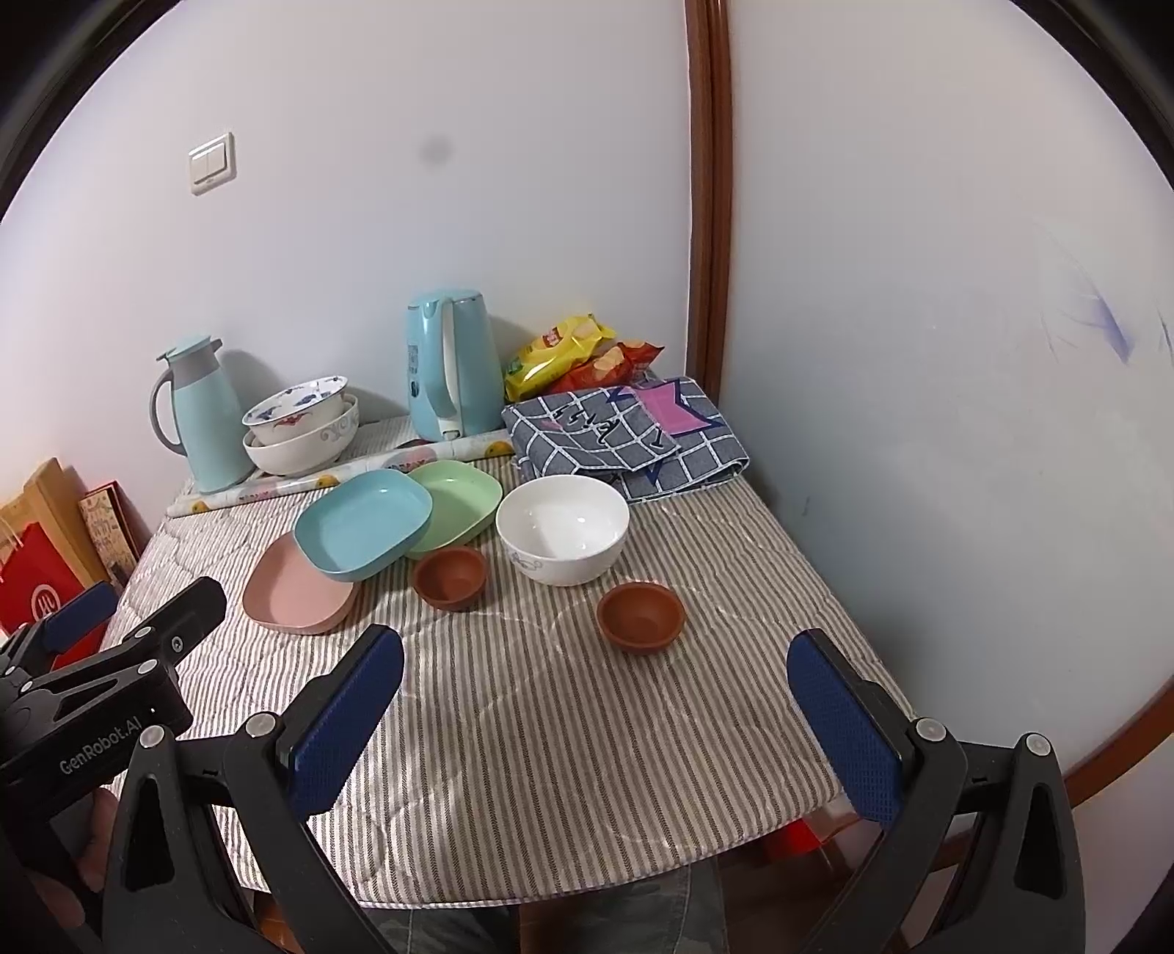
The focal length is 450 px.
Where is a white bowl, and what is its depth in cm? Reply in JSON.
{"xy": [560, 528], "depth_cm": 45.2}
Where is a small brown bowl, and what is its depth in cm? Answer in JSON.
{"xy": [642, 617], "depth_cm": 37.8}
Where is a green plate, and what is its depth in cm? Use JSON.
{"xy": [467, 498], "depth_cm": 51.6}
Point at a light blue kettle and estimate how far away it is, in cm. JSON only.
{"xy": [454, 365], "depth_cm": 55.1}
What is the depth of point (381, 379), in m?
0.675
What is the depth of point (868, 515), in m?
0.484
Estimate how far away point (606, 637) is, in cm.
33.9
